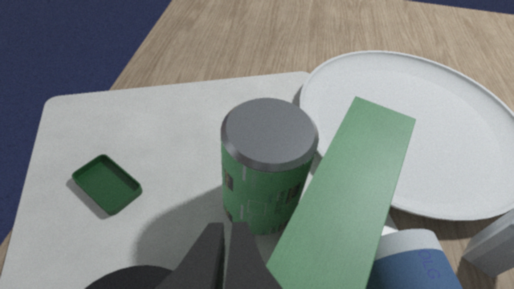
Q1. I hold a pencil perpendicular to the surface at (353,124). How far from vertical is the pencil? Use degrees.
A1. 0°

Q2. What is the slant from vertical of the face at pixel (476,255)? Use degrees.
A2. 0°

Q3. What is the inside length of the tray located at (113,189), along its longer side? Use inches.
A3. 2.4 inches

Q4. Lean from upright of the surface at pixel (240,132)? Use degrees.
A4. 90°

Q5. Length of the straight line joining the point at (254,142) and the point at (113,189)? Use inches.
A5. 6.9 inches

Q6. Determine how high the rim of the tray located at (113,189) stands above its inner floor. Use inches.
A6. 0.3 inches

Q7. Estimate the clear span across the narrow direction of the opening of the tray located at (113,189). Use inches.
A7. 1.4 inches

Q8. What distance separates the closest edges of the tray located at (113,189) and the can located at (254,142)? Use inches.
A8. 3.2 inches

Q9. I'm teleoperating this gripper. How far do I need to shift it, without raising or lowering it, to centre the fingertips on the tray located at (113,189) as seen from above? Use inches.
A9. 6.7 inches

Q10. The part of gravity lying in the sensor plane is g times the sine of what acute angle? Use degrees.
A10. 40°

